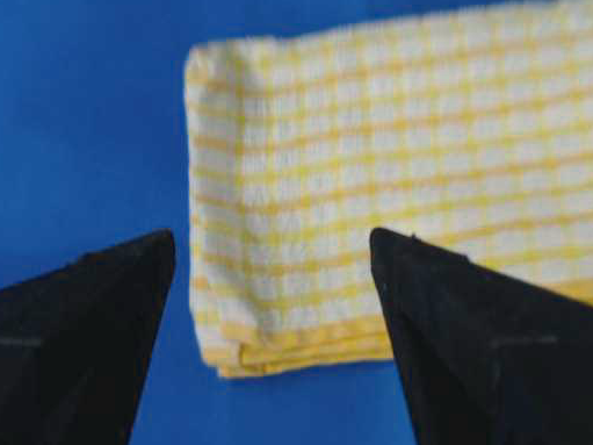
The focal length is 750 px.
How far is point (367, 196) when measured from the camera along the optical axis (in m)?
0.289

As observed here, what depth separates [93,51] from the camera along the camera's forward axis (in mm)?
357

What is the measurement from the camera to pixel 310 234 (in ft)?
0.944

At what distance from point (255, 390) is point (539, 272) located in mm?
108

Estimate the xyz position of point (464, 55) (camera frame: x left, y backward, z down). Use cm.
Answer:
(-6.7, -30.3, -6.7)

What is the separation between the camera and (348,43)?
1.029ft

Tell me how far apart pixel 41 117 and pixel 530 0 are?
225mm

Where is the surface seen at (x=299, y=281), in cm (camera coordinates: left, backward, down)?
(-0.1, -28.0, 2.2)

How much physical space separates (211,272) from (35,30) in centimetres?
17.4

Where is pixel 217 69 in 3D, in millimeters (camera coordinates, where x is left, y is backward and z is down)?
(33, -312, -64)

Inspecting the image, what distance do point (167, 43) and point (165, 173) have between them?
7.1cm

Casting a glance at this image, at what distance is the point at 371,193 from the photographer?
0.948 ft

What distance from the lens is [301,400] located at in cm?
26.8

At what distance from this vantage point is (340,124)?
11.91 inches

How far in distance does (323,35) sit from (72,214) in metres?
0.130

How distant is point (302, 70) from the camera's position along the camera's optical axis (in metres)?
0.314

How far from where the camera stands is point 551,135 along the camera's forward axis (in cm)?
28.6

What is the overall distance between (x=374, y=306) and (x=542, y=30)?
0.428ft
